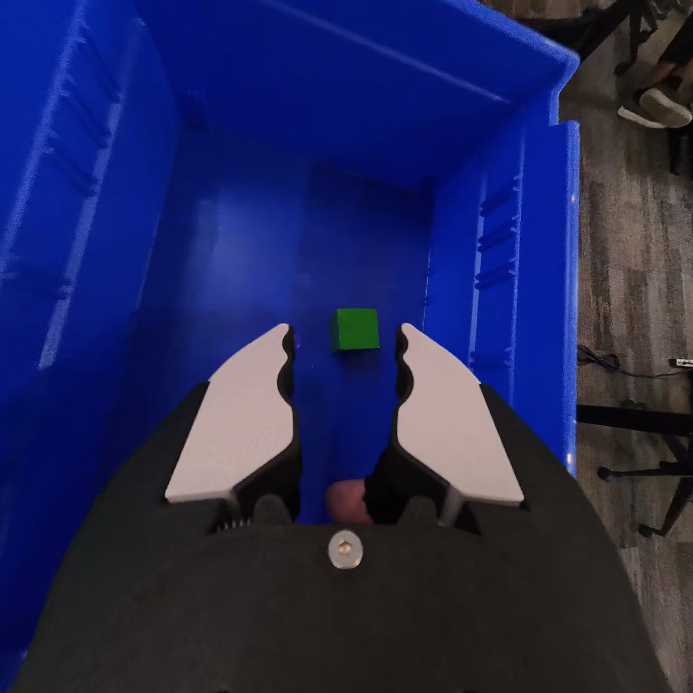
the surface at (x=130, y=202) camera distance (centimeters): 14.9
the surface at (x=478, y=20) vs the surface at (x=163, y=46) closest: surface at (x=478, y=20)
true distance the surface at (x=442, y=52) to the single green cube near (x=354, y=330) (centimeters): 14.2
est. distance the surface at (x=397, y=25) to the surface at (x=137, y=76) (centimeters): 12.5
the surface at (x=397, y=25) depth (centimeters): 13.1
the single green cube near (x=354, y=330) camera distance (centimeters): 17.8
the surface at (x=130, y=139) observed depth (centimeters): 14.2
